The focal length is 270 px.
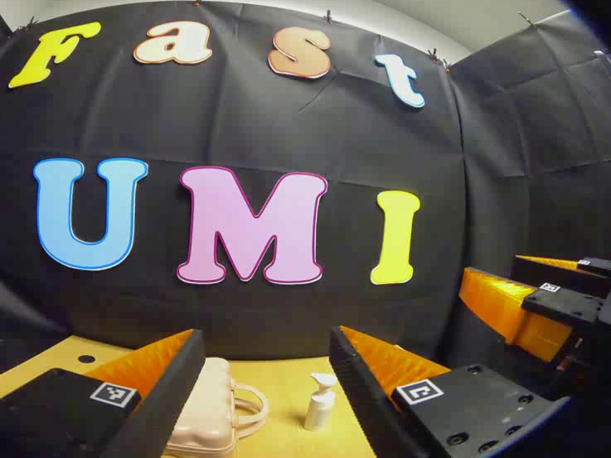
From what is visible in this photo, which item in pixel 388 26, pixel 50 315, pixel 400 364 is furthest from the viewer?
pixel 388 26

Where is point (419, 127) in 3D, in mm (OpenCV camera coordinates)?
(395, -370, 776)

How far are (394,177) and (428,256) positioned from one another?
0.307 metres

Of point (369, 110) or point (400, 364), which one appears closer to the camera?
point (400, 364)

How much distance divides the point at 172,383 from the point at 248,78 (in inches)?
30.99

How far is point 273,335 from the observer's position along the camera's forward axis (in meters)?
0.684

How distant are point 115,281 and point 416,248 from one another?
87.1cm

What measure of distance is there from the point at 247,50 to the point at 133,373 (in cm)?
89.4

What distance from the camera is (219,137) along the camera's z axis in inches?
23.89

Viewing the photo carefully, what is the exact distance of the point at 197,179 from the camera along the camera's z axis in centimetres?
58.7

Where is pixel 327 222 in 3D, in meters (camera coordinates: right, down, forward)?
(0.057, -0.019, 0.693)

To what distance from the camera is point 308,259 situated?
0.672 m

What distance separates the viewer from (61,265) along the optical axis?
501 mm

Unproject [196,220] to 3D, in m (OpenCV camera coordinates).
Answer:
(-0.259, -0.020, 0.592)

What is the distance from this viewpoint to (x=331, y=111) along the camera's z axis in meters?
0.691

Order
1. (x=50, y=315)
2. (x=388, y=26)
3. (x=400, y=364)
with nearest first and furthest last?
(x=400, y=364) < (x=50, y=315) < (x=388, y=26)

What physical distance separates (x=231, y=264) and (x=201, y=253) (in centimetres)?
8.1

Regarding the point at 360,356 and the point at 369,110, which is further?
the point at 369,110

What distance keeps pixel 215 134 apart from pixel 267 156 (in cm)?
14.8

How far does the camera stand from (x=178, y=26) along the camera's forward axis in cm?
55.3

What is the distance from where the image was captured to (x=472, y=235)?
2.735ft

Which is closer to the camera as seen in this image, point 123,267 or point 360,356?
point 360,356

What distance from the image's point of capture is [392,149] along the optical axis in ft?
2.433
